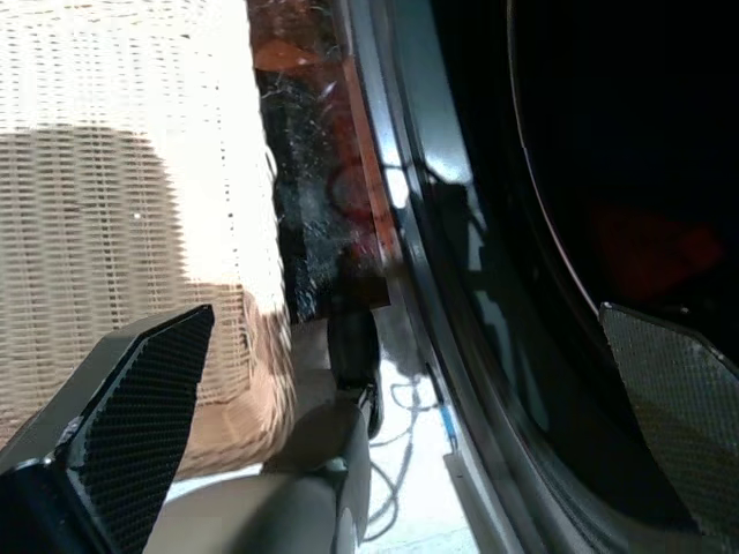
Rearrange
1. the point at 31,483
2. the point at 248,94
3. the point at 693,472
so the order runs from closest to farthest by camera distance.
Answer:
the point at 31,483 → the point at 693,472 → the point at 248,94

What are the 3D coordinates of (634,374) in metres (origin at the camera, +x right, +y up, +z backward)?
(0.055, -0.021, -0.093)

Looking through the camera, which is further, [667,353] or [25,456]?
[667,353]

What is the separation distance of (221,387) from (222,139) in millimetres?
175

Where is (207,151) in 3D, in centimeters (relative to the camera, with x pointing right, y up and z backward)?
(-11.4, 8.9, -32.2)

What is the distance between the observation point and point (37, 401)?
30.3 cm

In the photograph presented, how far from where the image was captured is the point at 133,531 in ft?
0.243

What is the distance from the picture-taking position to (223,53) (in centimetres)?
31.9

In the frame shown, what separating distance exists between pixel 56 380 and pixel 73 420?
302 mm

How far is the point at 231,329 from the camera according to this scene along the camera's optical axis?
0.320 metres

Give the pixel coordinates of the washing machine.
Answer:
[648, 248]

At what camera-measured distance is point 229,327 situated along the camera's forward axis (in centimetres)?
32.0

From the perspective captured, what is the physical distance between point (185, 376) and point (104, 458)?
0.027 meters

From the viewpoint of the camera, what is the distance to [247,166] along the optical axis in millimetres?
315

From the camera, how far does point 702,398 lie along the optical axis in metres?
0.077

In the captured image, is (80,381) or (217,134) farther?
(217,134)

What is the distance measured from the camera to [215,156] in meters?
0.323
